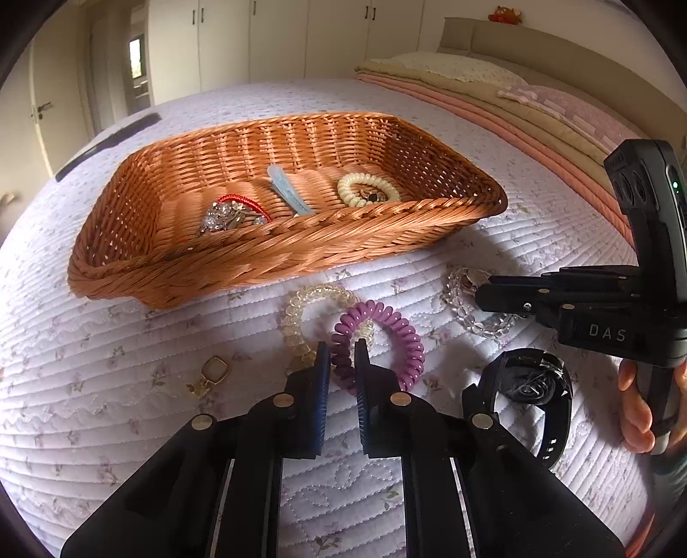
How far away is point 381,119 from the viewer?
250mm

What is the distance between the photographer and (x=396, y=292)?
6.70 inches

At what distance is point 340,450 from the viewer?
0.10 metres

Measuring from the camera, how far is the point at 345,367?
124 millimetres

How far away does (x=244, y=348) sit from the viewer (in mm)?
132

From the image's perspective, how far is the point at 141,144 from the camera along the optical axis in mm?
358

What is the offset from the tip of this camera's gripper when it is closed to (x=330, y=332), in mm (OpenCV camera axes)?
(-7, -8, 15)

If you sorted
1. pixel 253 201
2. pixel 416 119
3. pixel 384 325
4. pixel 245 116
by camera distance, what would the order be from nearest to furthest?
1. pixel 384 325
2. pixel 253 201
3. pixel 245 116
4. pixel 416 119

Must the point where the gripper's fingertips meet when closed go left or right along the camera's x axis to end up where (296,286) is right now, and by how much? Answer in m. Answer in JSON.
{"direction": "left", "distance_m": 0.029}

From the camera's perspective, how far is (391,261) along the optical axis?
189 mm

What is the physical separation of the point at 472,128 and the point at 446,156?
56.3 cm

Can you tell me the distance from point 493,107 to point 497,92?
0.172 feet

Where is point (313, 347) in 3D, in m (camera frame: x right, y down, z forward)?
(-0.016, 0.034, 0.138)

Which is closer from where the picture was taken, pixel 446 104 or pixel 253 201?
pixel 253 201

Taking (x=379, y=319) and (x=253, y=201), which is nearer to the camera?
(x=379, y=319)

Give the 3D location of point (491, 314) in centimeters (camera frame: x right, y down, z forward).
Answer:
(10.4, 2.1, 16.2)

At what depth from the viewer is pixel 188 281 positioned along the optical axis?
120 millimetres

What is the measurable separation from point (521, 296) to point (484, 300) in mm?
28

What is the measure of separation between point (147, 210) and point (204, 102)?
2.410 feet

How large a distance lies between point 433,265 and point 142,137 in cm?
63.0

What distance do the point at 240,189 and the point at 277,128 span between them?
0.245 ft

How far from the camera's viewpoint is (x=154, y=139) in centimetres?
37.1

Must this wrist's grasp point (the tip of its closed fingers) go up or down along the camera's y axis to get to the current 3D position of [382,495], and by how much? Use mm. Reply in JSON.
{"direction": "down", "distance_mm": 59}

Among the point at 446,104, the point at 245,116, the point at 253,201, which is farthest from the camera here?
the point at 446,104

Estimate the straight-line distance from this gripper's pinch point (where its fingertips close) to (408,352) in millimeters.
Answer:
36

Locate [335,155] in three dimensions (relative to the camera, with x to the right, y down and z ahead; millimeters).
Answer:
(-8, -137, 259)
